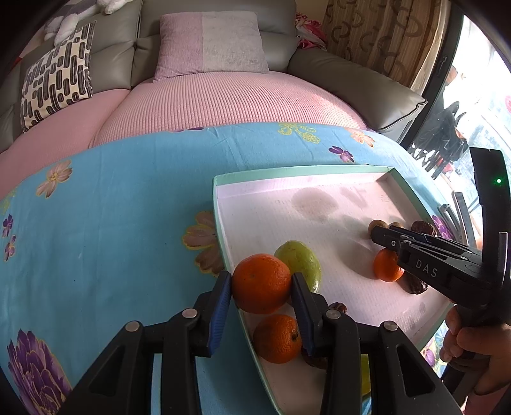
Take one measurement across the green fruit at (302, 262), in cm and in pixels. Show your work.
Real size ≈ 4.1 cm
Edges: (283, 243), (321, 281)
Size in the image = √((321 - 283)² + (281 - 243)²) = 54 px
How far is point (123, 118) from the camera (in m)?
0.30
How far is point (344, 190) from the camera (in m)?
0.25
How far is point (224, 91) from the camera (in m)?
0.39
